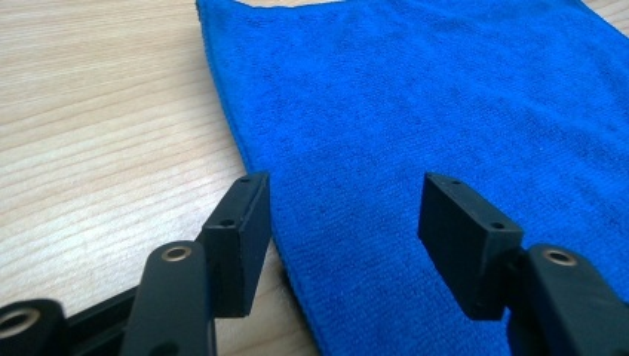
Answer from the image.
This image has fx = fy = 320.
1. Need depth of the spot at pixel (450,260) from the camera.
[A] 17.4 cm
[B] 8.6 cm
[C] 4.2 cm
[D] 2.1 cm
B
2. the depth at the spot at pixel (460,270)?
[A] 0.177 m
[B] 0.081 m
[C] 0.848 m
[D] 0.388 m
B
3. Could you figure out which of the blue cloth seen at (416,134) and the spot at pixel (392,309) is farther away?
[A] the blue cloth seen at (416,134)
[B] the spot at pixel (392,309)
A
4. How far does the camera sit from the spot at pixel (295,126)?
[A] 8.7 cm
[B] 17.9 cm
B
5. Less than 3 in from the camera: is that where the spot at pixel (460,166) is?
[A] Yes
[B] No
B
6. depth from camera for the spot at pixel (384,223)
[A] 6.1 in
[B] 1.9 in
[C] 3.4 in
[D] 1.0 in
A
